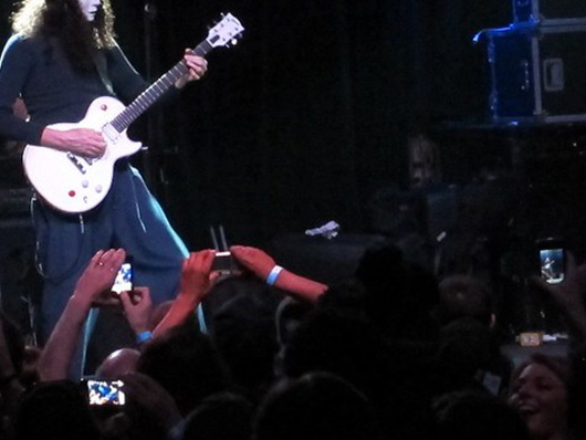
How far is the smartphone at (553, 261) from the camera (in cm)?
1160.2
